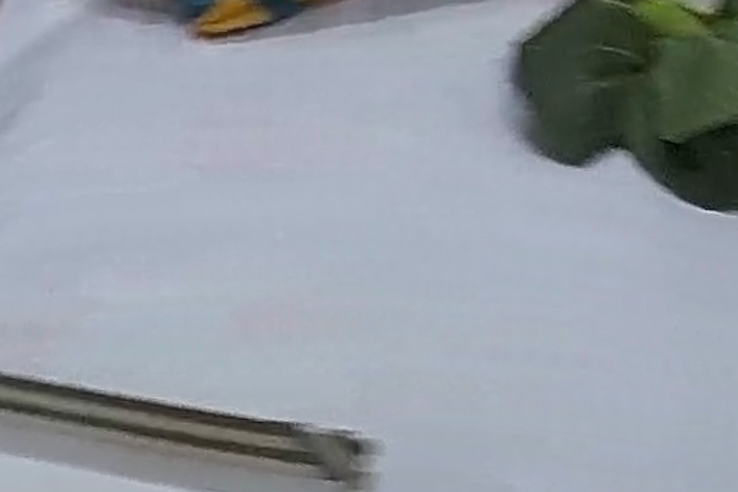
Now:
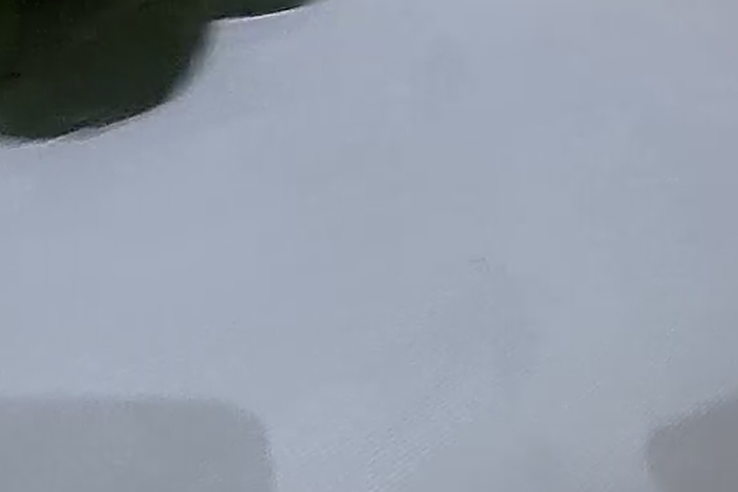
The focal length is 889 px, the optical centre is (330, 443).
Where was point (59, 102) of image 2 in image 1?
[724, 192]
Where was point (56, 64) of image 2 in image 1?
[719, 168]
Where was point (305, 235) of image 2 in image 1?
out of view
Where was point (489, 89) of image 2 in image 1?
out of view
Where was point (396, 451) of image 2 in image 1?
out of view
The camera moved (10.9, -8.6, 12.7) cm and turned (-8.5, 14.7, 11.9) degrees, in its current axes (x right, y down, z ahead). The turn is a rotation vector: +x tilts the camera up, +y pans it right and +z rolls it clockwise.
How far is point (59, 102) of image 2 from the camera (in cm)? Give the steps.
Same point in image 1: (724, 192)
Lens distortion: too large to triangulate
Depth ≈ 19.5 cm
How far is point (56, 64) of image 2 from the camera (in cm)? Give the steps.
Same point in image 1: (719, 168)
Lens distortion: too large to triangulate
Depth ≈ 19.7 cm
